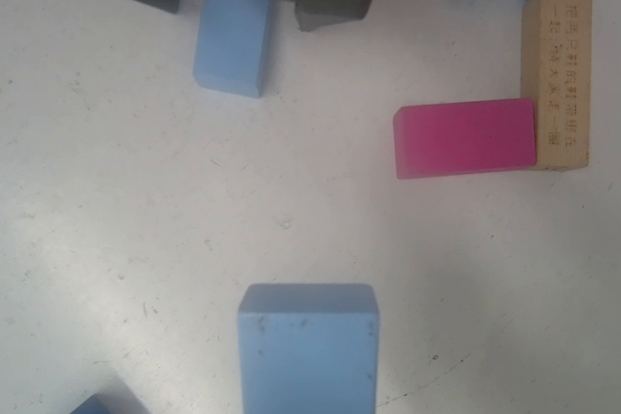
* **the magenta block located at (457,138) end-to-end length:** 2.3 in.
